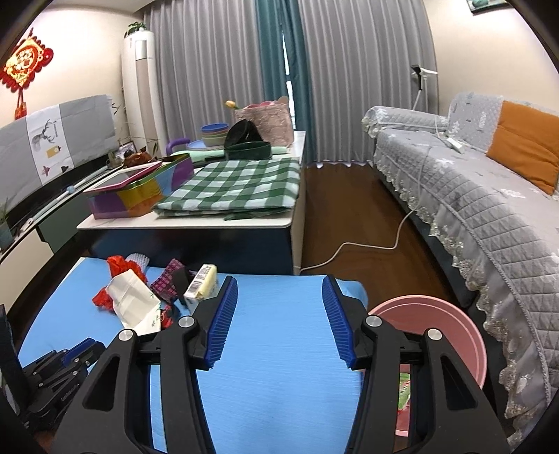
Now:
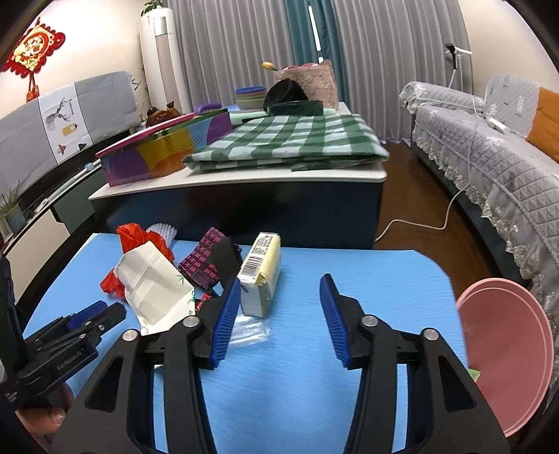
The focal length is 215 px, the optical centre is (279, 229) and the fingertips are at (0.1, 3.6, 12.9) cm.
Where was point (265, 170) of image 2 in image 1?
[207, 219]
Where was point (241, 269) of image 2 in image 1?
[188, 288]
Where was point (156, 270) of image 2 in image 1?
[135, 289]
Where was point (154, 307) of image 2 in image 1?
[134, 315]
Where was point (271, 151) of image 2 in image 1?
[211, 204]
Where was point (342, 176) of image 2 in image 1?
[257, 225]
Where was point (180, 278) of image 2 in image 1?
[151, 295]
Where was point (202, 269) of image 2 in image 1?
[166, 289]
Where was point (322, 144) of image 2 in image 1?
[250, 196]
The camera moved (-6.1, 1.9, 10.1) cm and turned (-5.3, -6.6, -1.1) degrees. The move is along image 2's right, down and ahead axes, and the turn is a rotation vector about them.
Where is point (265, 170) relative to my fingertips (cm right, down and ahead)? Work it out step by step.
Same point in image 1: (207, 219)
Lens distortion: too large to triangulate
Depth ≈ 24.8 cm
Right of the camera ≈ -1.6 cm
Down from the camera ≈ -7.0 cm
From the fingertips = (right, down, depth) − fingertips = (-1.6, -7.0, 24.8) − (0.1, 3.6, 12.9) = (-1.7, -10.6, 11.9) cm
Would closing now pinch that exact spot? no
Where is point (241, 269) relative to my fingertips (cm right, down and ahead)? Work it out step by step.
Same point in image 1: (188, 288)
Lens distortion: too large to triangulate
Depth ≈ 18.6 cm
Right of the camera = (x − centre x) × depth ÷ focal length = (241 − 279) × 18.6 ÷ 215 = -3.3 cm
Down from the camera = (y − centre y) × depth ÷ focal length = (269 − 229) × 18.6 ÷ 215 = 3.5 cm
From the fingertips = (right, down, depth) − fingertips = (-3.3, 3.5, 18.6) − (0.1, 3.6, 12.9) = (-3.4, -0.1, 5.7) cm
Would closing now pinch that exact spot? no
